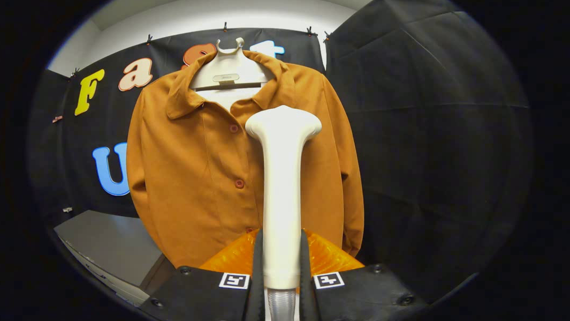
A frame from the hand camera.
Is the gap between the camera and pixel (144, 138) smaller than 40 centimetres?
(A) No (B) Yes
B
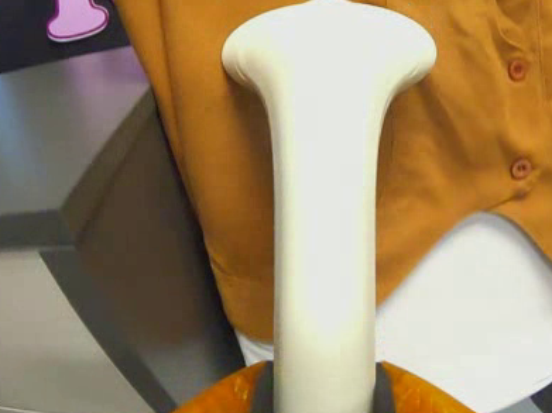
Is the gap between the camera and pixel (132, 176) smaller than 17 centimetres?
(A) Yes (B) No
B
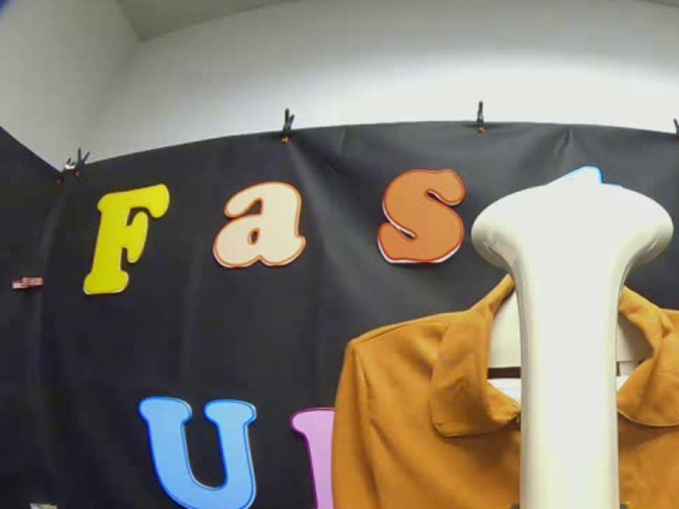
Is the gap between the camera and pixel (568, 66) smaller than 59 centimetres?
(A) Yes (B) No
B
